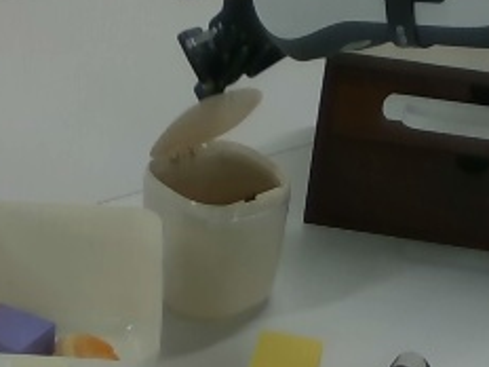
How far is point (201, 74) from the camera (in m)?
1.149
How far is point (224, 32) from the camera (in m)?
1.103
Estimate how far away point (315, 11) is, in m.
0.878
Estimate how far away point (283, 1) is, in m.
0.890
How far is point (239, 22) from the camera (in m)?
1.088
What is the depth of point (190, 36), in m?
1.113
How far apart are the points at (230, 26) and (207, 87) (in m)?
0.099
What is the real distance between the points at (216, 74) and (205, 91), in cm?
3.2
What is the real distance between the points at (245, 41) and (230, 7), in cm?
4.1
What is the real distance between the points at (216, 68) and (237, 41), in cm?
5.1
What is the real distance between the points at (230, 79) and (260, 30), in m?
0.103
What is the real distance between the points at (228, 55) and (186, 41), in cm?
4.6
